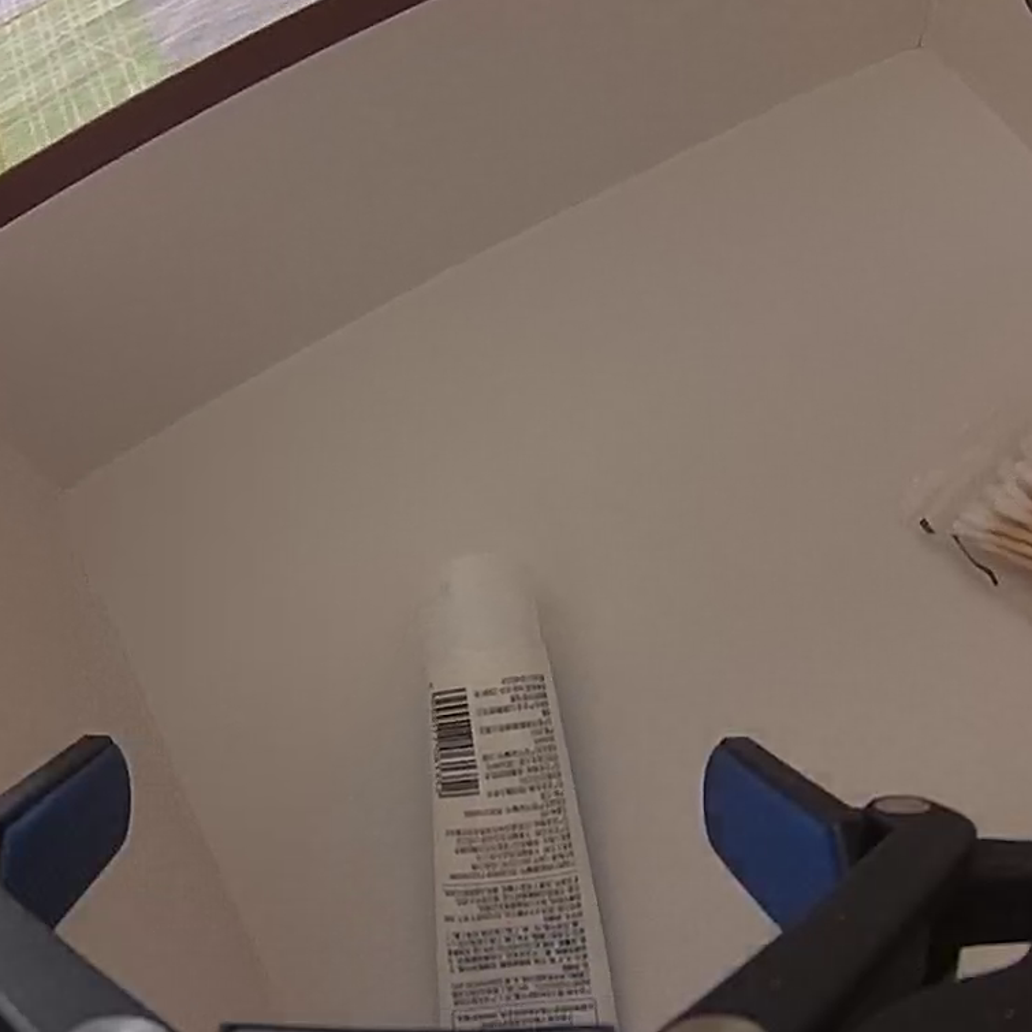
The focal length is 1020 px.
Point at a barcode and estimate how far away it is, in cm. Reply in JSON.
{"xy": [450, 703], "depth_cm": 23.6}
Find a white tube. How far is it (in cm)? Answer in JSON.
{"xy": [518, 906], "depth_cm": 22.4}
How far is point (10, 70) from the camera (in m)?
0.391
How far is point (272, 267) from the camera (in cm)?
26.8
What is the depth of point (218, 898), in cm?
24.1
